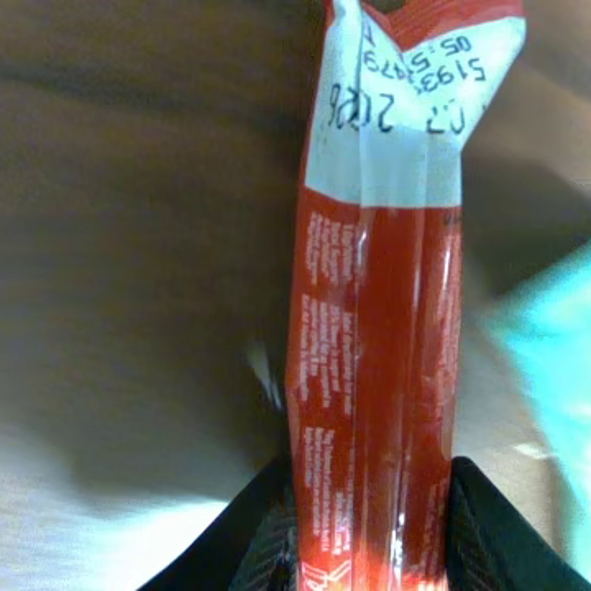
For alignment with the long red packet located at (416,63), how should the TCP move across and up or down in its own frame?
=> right 0.008 metres, up 0.069 metres
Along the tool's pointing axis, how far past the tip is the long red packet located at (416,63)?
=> approx. 0.005 metres
